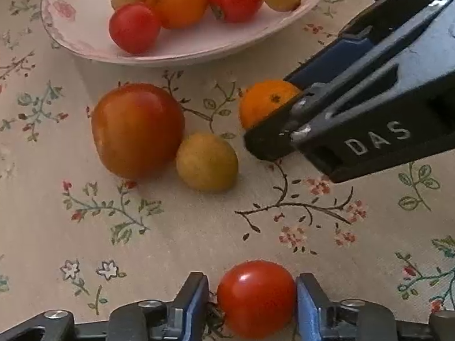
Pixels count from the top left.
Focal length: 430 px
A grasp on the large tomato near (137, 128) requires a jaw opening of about 41 mm.
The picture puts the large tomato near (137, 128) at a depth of 176 mm.
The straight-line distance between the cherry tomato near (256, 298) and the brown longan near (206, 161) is 66 mm.
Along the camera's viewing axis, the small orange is 192 mm out.
